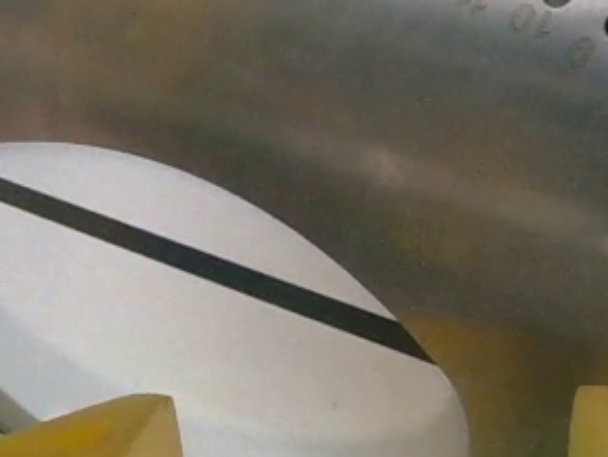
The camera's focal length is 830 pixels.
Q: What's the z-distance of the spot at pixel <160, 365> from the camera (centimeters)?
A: 14 centimeters
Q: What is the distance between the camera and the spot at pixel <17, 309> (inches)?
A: 6 inches
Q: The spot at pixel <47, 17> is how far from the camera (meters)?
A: 0.14 meters
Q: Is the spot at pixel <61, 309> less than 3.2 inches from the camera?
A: no
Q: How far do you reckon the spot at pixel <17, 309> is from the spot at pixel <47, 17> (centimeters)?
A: 5 centimeters
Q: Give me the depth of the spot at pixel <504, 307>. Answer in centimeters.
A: 11 centimeters
